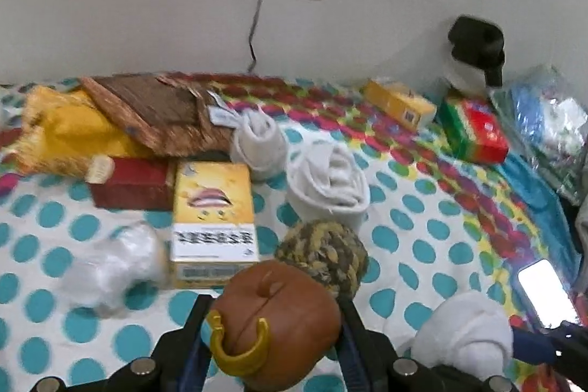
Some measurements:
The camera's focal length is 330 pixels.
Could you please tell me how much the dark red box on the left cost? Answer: I can't tell its price from the photo.
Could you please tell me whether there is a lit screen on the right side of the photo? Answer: Yes, there is.
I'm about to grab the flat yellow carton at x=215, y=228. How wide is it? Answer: 51mm
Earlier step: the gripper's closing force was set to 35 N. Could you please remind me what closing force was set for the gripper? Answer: The gripper's closing force was set to 35 N.
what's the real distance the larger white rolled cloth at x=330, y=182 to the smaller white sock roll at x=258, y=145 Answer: 56mm
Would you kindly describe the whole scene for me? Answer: A dark gripper holds a rounded brown object with a yellow curved piece over a surface covered in patterned cloth. Around it are cartons, rolled white cloths, a mottled roll, folded fabrics and some clear plastic. A pale wall is behind everything, and a bright screen glows on the right.
